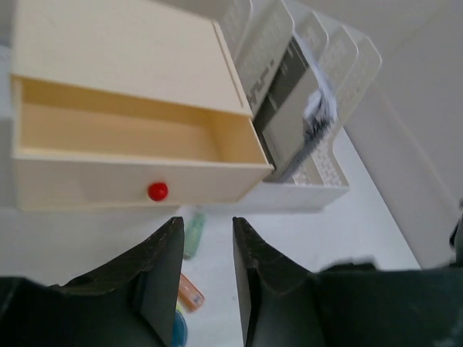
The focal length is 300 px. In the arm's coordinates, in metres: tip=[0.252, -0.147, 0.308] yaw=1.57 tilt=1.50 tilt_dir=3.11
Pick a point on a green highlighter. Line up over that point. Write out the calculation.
Green highlighter: at (195, 226)
Where the gripper would land: (103, 328)
Offset right in the picture ≈ 0.115 m
Offset up in the picture ≈ 0.168 m
Picture right, in the arm's axes = (cos(yaw), sin(yaw)) = (cos(1.57), sin(1.57)) = (0.001, 1.000)
Picture up, in the arm's axes = (-sin(yaw), cos(yaw)) = (-1.000, 0.001)
Move = offset right × picture right + offset up × picture up = 0.115 × (0.001, 1.000) + 0.168 × (-1.000, 0.001) = (-0.168, 0.115) m
Target = tip + move = (0.252, -0.147) + (-0.168, 0.115) = (0.084, -0.032) m
Length of the move = √((-0.168)² + 0.115²) = 0.204 m
Lined up before the move (within 0.02 m)? 0.204 ≥ 0.02, so no
